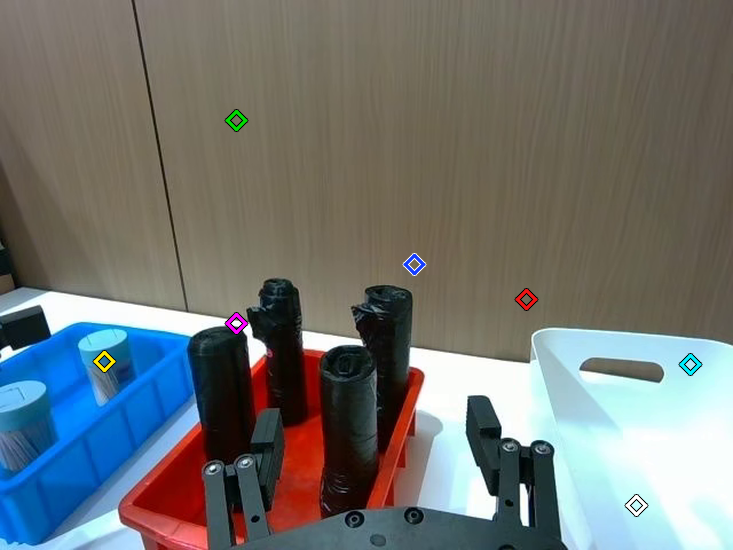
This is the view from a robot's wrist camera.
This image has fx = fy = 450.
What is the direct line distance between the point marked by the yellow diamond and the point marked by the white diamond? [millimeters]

546

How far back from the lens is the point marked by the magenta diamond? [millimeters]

731

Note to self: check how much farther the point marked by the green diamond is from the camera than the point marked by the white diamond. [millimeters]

227

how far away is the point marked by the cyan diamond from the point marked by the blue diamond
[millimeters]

324

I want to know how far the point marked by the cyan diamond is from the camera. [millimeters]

436

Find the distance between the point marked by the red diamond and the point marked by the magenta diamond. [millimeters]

445

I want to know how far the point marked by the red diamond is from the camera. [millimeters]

583

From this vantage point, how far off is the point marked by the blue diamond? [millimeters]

613

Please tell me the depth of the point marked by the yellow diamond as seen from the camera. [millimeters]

494

